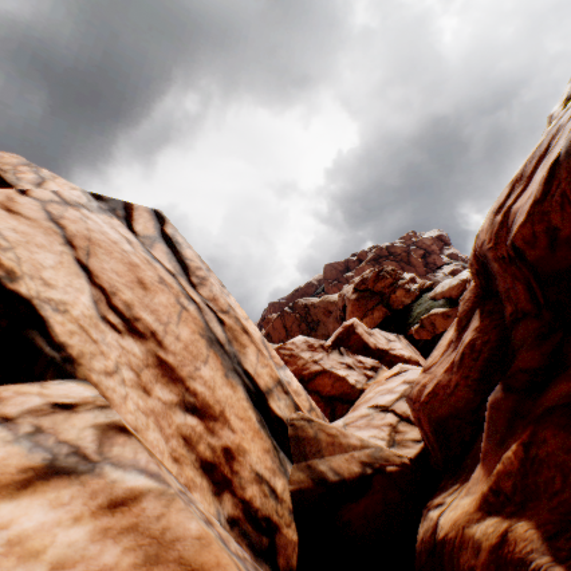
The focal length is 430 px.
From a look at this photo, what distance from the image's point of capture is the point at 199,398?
10.6 metres

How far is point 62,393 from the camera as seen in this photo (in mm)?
6327

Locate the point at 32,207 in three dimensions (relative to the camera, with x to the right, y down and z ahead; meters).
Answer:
(-5.76, -1.80, 9.48)

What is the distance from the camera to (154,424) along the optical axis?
8.63m

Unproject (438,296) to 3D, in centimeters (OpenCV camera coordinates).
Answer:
(1999, 127, 5709)

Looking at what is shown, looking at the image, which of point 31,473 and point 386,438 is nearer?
point 31,473

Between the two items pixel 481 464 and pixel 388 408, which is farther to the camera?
pixel 388 408

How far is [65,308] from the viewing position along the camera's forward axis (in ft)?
26.0

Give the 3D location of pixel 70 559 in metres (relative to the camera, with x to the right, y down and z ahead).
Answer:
(-1.83, 2.31, 3.82)

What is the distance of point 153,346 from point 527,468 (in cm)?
769

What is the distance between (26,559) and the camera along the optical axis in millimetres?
3728

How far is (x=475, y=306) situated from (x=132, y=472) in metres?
10.7

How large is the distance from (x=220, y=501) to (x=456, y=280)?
51756 millimetres

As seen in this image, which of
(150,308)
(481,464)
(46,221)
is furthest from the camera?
(150,308)

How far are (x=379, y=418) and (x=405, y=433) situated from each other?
1.39 meters

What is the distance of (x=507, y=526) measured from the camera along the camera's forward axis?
652 centimetres

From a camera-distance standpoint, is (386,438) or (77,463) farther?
(386,438)

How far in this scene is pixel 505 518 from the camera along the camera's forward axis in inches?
264

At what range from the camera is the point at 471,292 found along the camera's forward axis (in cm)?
1318

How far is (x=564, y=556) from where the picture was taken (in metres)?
5.52

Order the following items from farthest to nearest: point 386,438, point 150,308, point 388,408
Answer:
1. point 388,408
2. point 386,438
3. point 150,308

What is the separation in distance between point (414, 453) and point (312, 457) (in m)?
5.02

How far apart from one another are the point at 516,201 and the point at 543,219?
1.66 m
